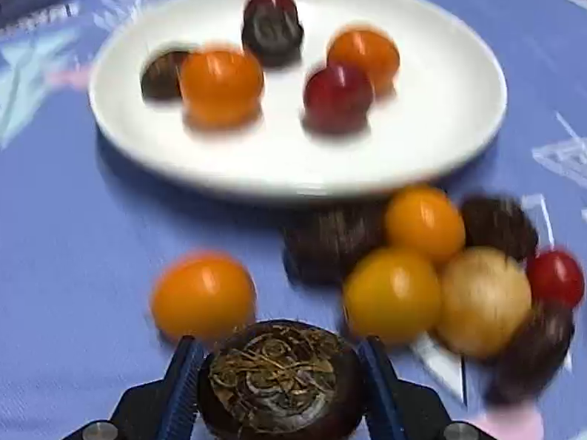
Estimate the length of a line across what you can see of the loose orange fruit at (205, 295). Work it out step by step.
Actual size ≈ 4.1 cm
Opposite edges: (155, 324), (249, 272)
Size in pixels = √((249 − 155)² + (324 − 272)²) = 107 px
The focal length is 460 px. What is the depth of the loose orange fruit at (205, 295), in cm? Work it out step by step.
Distance from the camera = focal length × actual size ÷ size in pixels = 460 × 4.1 ÷ 107 = 17.6 cm
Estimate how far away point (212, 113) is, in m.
0.236
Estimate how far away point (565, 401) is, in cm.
15.4
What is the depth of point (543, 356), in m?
0.136
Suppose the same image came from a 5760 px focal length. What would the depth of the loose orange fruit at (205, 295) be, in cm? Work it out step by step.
Distance from the camera = focal length × actual size ÷ size in pixels = 5760 × 4.1 ÷ 107 = 220.7 cm
